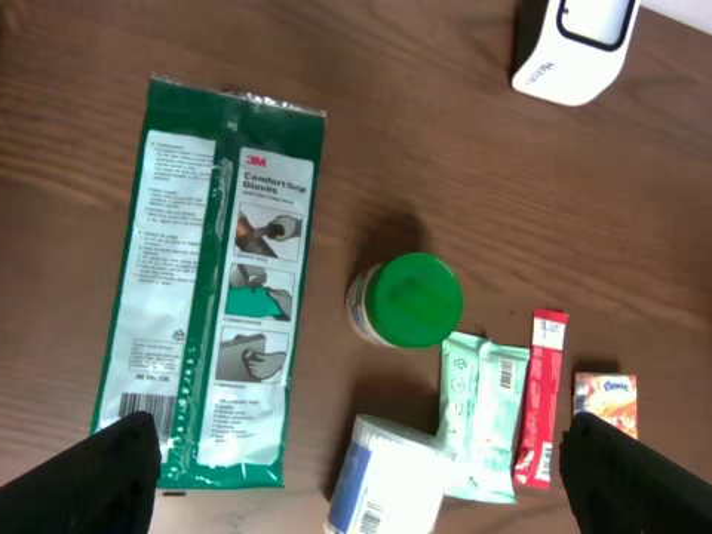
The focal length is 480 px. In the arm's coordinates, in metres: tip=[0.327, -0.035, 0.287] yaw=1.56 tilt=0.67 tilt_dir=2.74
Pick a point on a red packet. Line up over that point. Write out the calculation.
Red packet: at (536, 451)
Spot straight below the gripper: (249, 365)
Error right in the image ≈ 0.249 m
Error up in the image ≈ -0.074 m
Image right, in the arm's axes = (cos(yaw), sin(yaw)) = (cos(1.56), sin(1.56)) = (0.011, 1.000)
Image up, in the arm's axes = (-sin(yaw), cos(yaw)) = (-1.000, 0.011)
Move = error right · image right + error up · image up = 0.249 · (0.011, 1.000) + (-0.074) · (-1.000, 0.011) = (0.077, 0.248) m
Target = tip + move = (0.327, -0.035) + (0.077, 0.248) = (0.404, 0.213) m
Length of the move = √(0.077² + 0.248²) = 0.260 m
Lined up before the move (within 0.02 m)? 0.260 ≥ 0.02, so no
